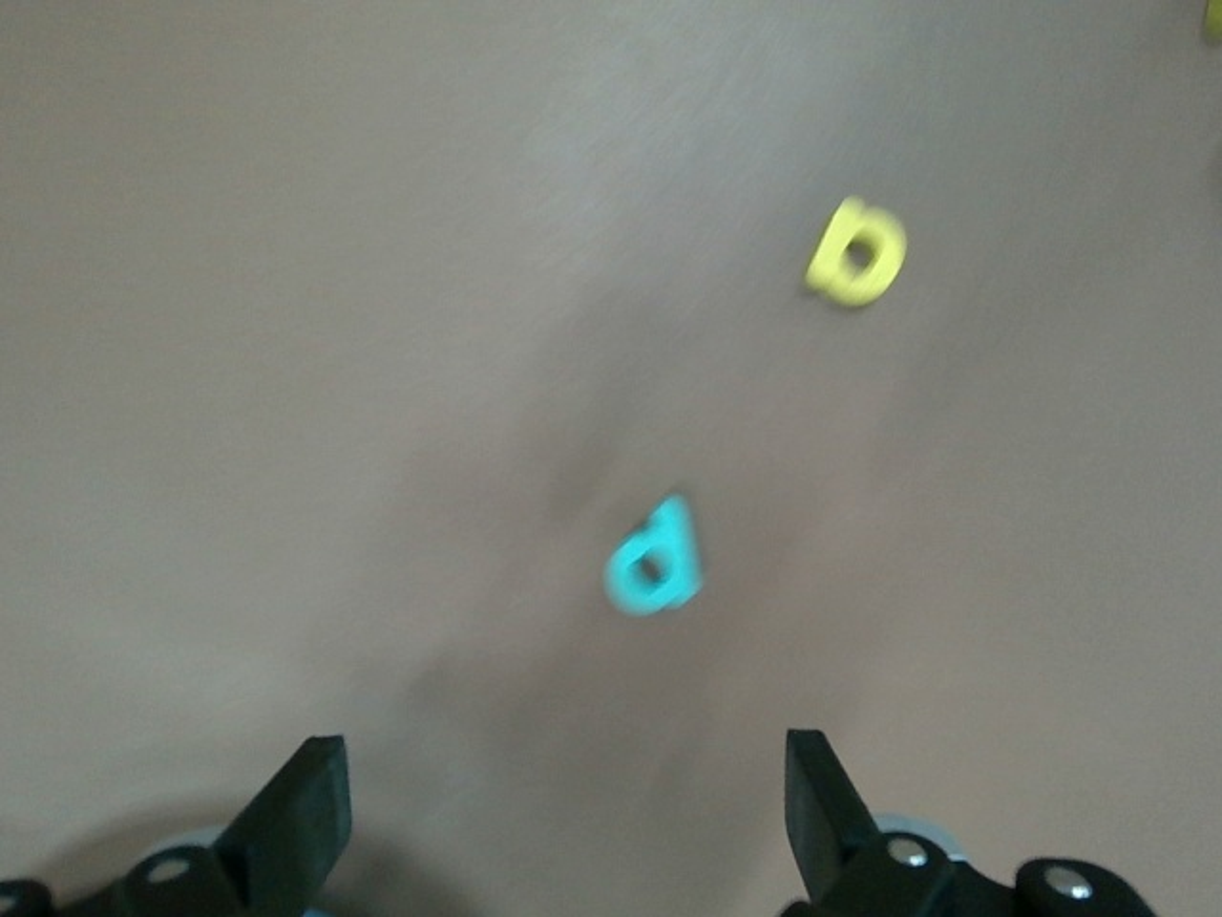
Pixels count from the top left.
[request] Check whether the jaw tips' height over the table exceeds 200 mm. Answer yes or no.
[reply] No.
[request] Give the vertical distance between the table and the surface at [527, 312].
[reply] 0 mm.
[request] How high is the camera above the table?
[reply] 226 mm.
